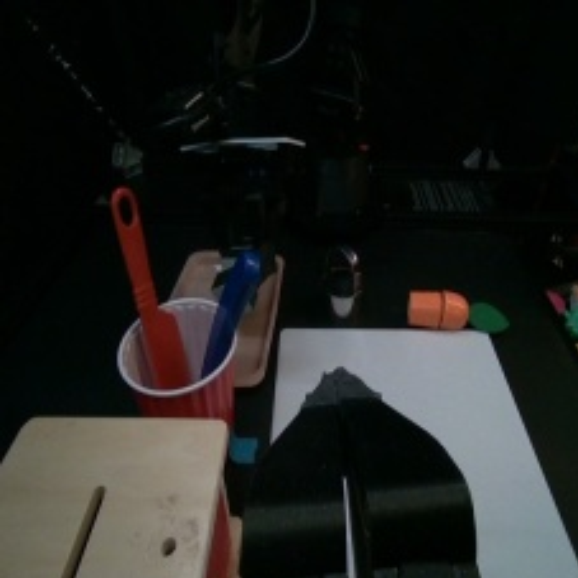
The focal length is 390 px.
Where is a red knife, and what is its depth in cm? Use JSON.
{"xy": [128, 243], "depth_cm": 28.4}
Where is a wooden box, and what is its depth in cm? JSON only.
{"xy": [105, 523], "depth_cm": 20.1}
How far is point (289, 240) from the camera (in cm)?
54.3
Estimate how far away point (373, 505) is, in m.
0.08
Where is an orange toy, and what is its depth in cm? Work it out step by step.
Location: (439, 309)
Endpoints: (408, 310), (469, 310)
Size in the image = 469 − 408 = 61 px
True size ≈ 6.5 cm
Distance = focal length × true size ÷ size in the image = 390 × 6.5 ÷ 61 = 41.6 cm
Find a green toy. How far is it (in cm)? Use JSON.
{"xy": [485, 319], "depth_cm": 44.0}
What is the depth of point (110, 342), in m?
0.42
